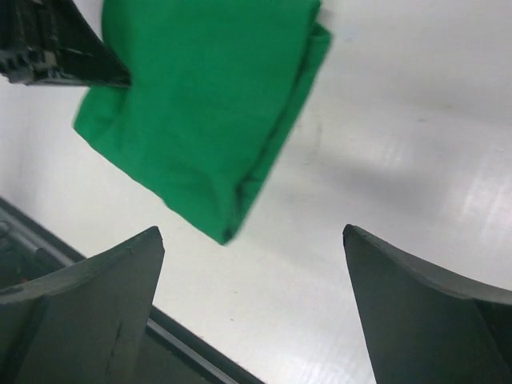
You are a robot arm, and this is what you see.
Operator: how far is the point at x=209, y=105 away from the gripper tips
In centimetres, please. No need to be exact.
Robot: 16 cm, roughly.
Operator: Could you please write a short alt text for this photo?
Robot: A folded green cloth lies on a pale surface, seen from above between two dark gripper fingers.
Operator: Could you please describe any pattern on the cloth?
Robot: The cloth looks plain, with no visible print or pattern.
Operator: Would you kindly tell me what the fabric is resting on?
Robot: The fabric is on a pale, light grey or white flat surface.
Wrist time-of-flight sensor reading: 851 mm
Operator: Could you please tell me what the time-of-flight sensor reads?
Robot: 851 mm
